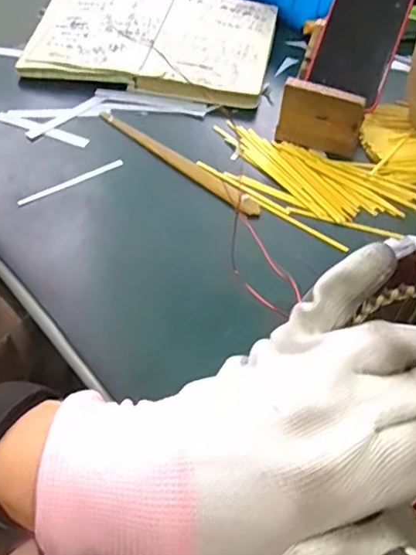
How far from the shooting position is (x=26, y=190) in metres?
0.506

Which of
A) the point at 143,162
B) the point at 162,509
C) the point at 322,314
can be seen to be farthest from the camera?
the point at 143,162

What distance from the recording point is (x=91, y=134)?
1.841 feet

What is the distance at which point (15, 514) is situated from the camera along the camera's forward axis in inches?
7.45

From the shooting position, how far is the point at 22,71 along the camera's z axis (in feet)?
1.994

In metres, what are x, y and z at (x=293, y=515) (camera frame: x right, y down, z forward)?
(0.027, 0.074, 0.169)

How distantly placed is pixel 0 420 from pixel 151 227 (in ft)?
1.032

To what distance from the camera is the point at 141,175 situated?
0.524 m

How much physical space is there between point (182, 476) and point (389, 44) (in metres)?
0.535

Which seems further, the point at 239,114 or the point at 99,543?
the point at 239,114

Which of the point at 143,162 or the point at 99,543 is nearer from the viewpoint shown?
the point at 99,543

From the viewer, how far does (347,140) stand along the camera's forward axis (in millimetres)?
540

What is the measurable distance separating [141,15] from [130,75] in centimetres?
11.4

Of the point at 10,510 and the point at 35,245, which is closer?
the point at 10,510

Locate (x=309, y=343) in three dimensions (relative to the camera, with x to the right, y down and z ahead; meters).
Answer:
(0.038, 0.025, 0.203)

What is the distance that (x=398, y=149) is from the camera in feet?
1.821

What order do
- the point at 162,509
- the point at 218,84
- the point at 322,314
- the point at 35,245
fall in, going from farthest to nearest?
the point at 218,84 → the point at 35,245 → the point at 322,314 → the point at 162,509

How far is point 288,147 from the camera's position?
0.562m

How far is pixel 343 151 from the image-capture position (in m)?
0.552

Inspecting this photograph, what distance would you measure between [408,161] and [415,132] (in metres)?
0.049

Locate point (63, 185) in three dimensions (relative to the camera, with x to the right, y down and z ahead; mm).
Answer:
(-140, -89, 518)

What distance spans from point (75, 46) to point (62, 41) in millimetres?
21

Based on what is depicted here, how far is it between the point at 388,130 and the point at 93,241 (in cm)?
33.6
